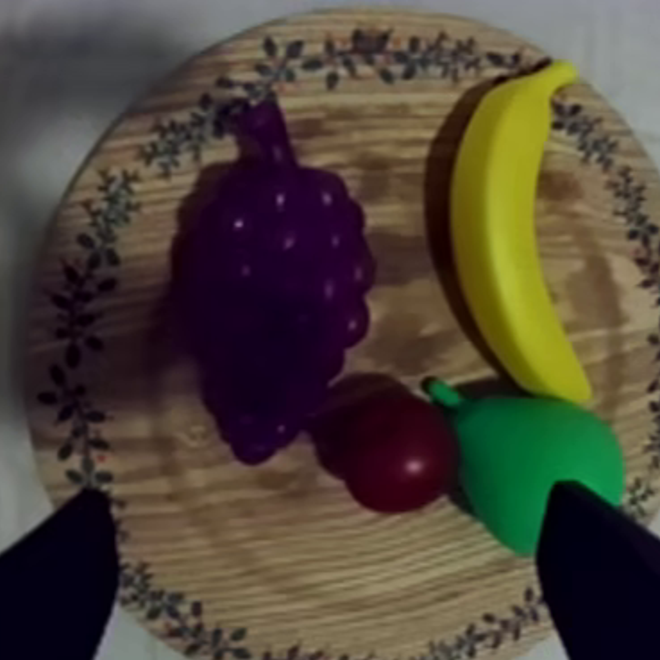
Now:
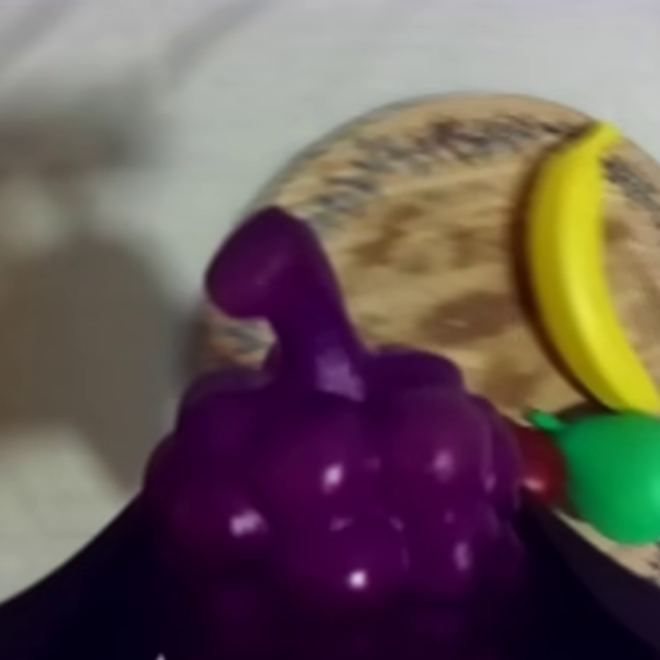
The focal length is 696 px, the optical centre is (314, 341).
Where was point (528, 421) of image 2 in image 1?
[424, 391]
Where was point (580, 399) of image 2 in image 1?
[491, 375]
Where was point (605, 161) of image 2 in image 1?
[562, 109]
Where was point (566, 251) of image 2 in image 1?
[491, 194]
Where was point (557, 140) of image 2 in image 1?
[506, 75]
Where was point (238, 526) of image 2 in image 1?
moved
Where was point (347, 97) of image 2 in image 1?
out of view
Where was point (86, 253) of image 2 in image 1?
out of view
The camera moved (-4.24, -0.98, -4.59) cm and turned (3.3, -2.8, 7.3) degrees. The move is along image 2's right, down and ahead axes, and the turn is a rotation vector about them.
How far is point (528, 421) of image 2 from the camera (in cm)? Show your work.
In image 1: (424, 391)
Lens distortion: too large to triangulate
Depth ≈ 35.2 cm
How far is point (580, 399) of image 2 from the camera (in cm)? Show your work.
In image 1: (491, 375)
Lens distortion: too large to triangulate
Depth ≈ 35.6 cm
